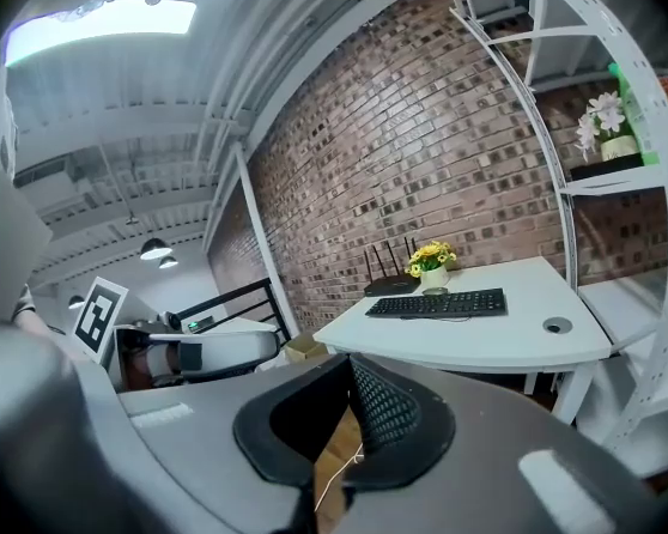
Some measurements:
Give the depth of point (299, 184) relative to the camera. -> Approximately 1.36 meters
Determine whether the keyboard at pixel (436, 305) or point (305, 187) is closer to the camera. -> The keyboard at pixel (436, 305)
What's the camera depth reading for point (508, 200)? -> Approximately 0.52 meters
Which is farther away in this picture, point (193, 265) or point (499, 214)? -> Point (193, 265)
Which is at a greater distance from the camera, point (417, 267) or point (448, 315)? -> Point (417, 267)
